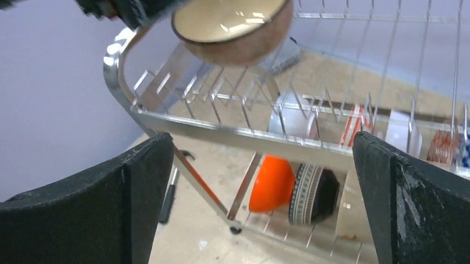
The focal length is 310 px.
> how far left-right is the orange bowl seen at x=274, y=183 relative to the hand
right by 0.6 inches
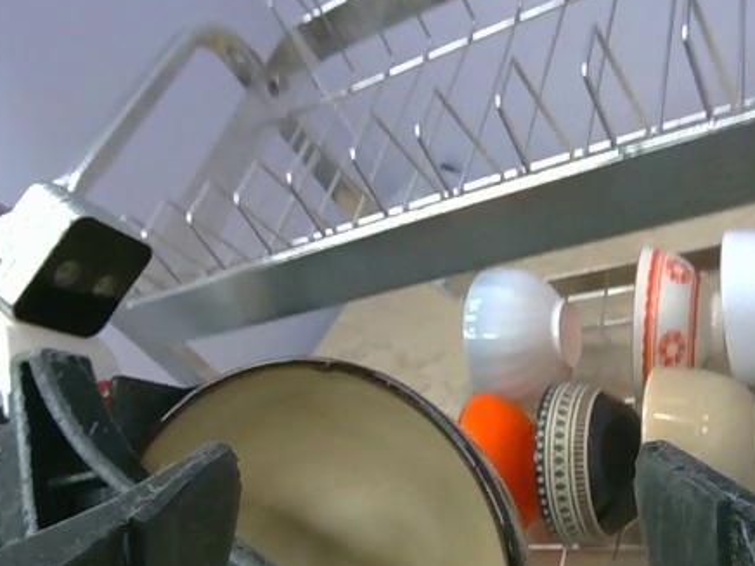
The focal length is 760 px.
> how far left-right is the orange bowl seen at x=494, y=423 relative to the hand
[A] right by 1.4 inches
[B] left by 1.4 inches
A
